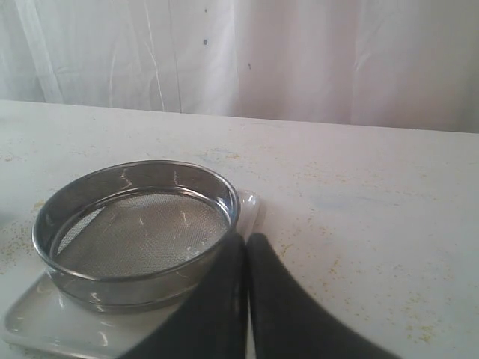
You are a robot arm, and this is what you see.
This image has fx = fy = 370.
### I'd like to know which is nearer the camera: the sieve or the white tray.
white tray

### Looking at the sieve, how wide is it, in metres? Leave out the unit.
0.187

